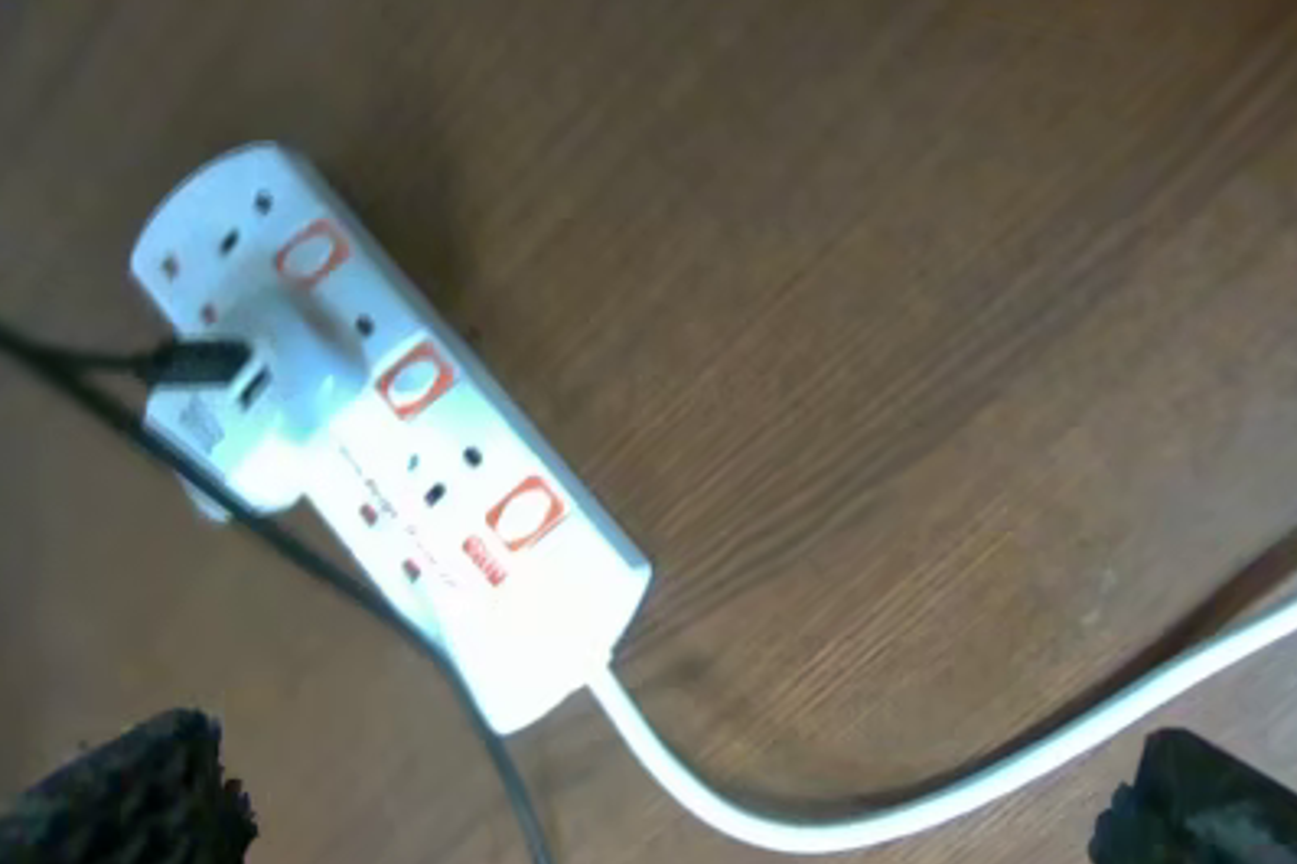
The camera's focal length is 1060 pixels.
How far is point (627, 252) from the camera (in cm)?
33.4
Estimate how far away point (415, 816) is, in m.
0.36
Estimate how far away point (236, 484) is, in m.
0.32
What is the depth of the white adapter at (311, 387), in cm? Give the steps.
Physical span ≈ 20.7 cm
Edge pixels: (158, 209), (570, 689)
Apparent span = √((570 - 158)² + (689 - 209)²) = 633 px
Distance from the camera = focal length × physical span / apparent span = 1060 × 20.7 / 633 = 34.7 cm
